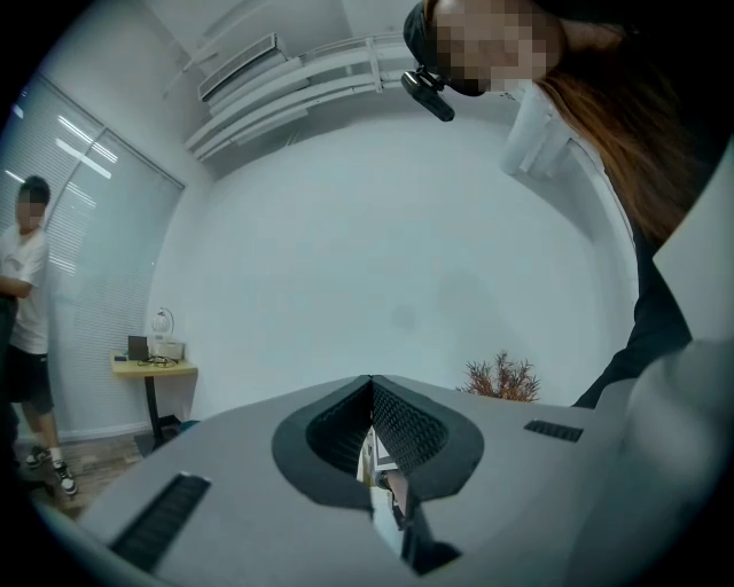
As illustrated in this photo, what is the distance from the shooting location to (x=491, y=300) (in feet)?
2.110

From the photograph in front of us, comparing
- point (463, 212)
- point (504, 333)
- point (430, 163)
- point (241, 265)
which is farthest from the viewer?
point (241, 265)

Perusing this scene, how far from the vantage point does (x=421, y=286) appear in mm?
721

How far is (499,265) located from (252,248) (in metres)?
1.391

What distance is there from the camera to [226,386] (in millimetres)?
819

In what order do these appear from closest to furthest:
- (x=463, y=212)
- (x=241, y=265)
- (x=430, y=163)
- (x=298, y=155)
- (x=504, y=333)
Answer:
(x=504, y=333) → (x=463, y=212) → (x=430, y=163) → (x=241, y=265) → (x=298, y=155)

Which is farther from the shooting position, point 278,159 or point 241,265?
point 278,159

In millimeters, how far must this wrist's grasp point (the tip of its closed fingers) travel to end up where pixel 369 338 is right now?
623

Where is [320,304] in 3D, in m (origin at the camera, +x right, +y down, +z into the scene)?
(-0.226, 0.055, 0.799)

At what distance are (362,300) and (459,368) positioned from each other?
49.2 cm

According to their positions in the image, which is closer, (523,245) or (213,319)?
(523,245)

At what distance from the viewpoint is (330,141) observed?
110.3 cm

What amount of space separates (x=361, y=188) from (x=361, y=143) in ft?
1.599

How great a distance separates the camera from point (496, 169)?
775 millimetres

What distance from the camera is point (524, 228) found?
0.672 metres

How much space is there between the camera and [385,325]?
71.6 centimetres

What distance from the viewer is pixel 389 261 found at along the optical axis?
2.543 feet

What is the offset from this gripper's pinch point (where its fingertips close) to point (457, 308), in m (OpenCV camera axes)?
(0.357, 0.014, 0.558)

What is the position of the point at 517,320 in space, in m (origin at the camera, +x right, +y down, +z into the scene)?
(0.634, 0.118, 0.598)

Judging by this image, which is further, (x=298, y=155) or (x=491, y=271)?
(x=298, y=155)

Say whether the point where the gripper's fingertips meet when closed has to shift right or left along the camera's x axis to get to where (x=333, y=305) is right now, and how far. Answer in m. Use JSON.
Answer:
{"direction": "left", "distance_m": 0.171}

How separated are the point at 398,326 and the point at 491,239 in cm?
60.2

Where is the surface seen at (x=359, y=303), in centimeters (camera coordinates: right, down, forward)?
(-4.0, 4.7, 76.1)

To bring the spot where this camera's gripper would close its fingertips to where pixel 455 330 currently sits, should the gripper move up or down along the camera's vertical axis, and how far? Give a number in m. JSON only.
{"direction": "down", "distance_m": 0.102}

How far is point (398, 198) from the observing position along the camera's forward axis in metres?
0.844

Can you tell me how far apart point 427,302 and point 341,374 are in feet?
1.582

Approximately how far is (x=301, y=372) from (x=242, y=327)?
0.471 meters
